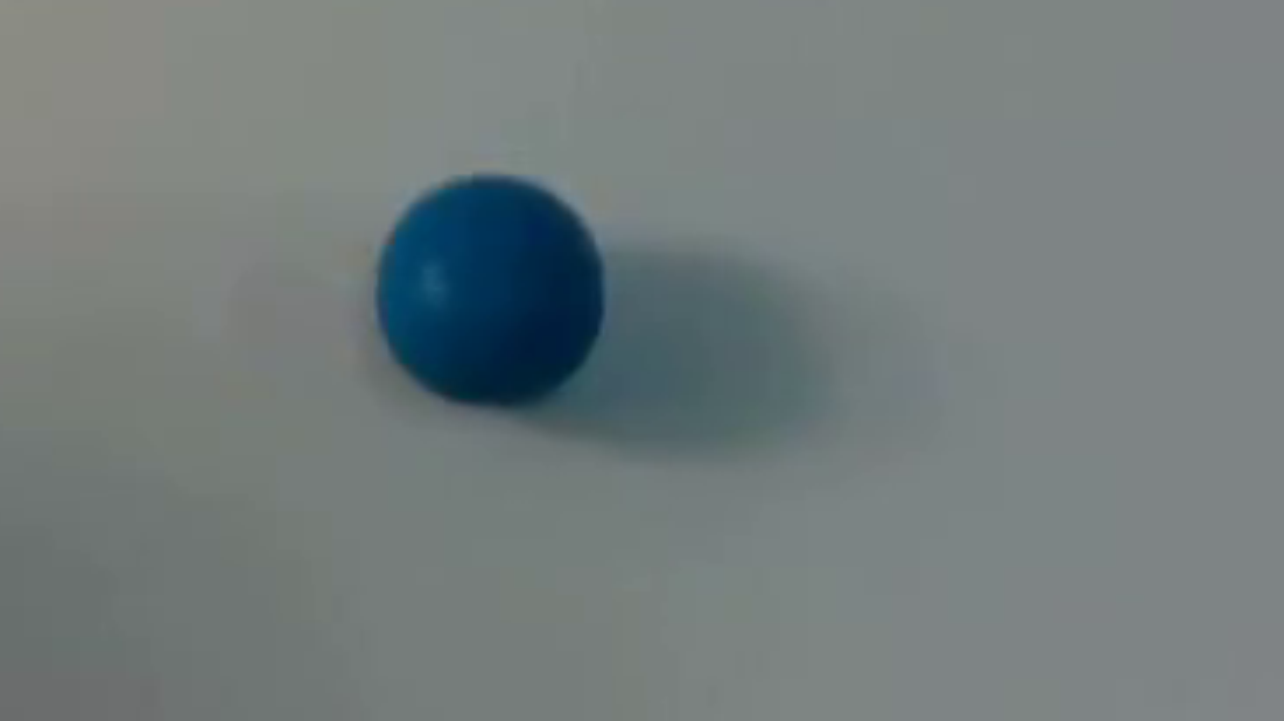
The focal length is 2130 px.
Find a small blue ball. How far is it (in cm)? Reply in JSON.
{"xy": [495, 274], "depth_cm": 37.5}
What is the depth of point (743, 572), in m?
0.400
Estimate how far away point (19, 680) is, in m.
0.391
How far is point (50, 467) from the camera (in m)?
0.406
